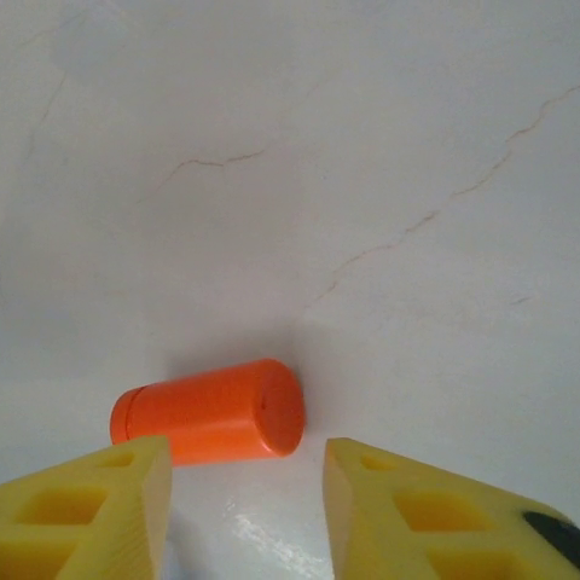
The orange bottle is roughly 4.8 cm across.
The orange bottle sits 23.9 cm from the camera.
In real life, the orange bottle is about 11.5 cm long.
